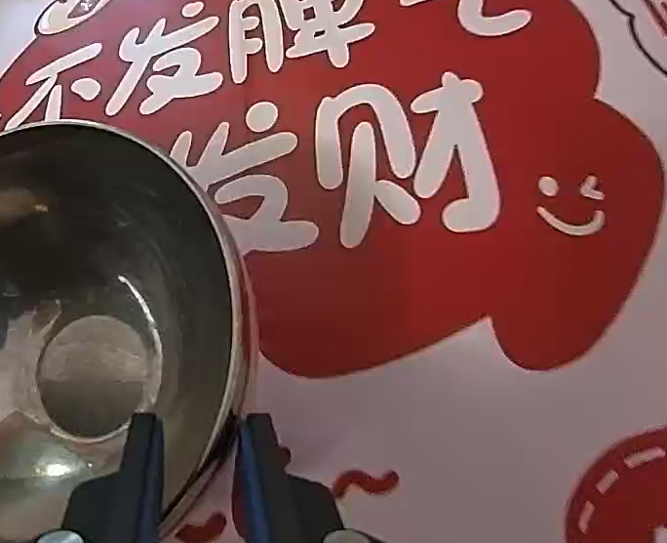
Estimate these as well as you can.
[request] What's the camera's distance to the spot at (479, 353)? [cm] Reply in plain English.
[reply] Depth: 18.8 cm.
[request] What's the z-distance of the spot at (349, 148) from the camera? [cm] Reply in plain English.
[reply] Depth: 23.5 cm.
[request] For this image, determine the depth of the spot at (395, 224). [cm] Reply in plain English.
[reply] 21.5 cm or so.
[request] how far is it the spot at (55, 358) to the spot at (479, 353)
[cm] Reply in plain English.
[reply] Somewhere around 13.3 cm.
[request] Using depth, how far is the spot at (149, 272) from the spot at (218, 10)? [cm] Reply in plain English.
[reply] Just about 19.7 cm.
